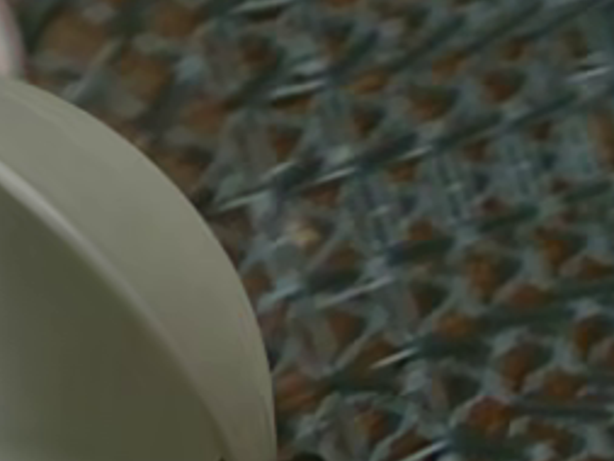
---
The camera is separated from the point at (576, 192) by 49 cm.
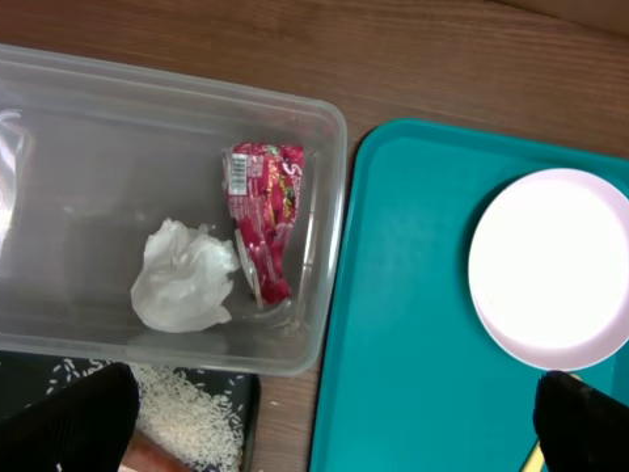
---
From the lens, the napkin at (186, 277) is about 32 cm away.
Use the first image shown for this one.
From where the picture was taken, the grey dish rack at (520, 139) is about 48 cm away.
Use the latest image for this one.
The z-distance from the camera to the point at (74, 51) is 38 cm.
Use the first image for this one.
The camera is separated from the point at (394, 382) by 43 cm.
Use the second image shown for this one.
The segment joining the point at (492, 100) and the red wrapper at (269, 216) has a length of 24 cm.
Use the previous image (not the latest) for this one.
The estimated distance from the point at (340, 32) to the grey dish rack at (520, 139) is 13 cm.
